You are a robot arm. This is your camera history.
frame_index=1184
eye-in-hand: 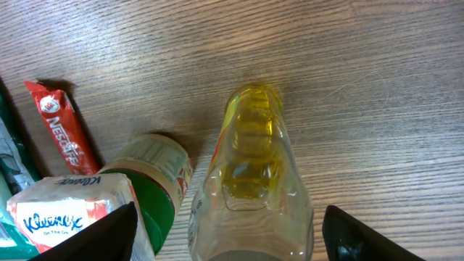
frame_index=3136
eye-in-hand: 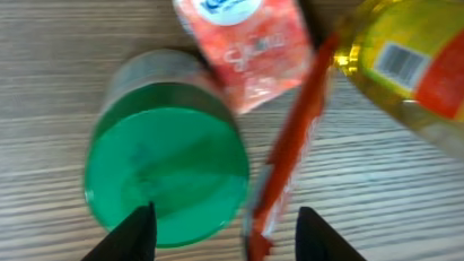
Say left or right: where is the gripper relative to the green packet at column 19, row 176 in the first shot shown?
right

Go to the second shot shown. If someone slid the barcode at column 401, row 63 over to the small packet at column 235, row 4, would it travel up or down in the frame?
up

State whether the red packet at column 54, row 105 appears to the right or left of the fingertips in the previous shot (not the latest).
left

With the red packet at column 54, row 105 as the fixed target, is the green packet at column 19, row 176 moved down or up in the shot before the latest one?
up

